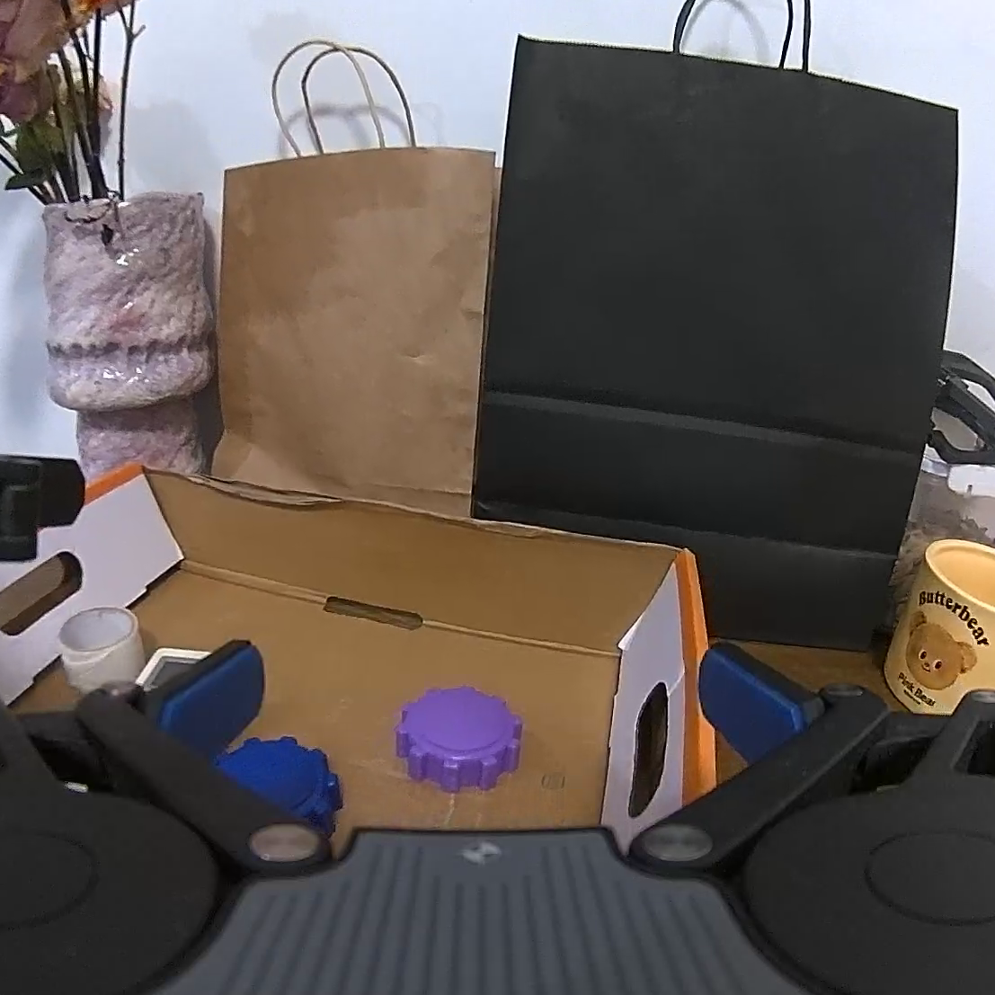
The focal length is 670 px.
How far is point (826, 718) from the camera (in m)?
0.080
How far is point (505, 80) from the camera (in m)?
0.395
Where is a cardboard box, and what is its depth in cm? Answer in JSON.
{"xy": [364, 608], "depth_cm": 37.7}
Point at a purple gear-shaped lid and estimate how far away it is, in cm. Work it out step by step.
Location: (459, 738)
Edges: (395, 739), (519, 739)
Span in the image = 519 - 395 = 124 px
Real span: about 5.2 cm
Depth = focal length * real span / span in the image = 670 * 5.2 / 124 = 28.1 cm
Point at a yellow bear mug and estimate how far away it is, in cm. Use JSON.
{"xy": [983, 617], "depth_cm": 26.1}
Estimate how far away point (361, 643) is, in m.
0.349
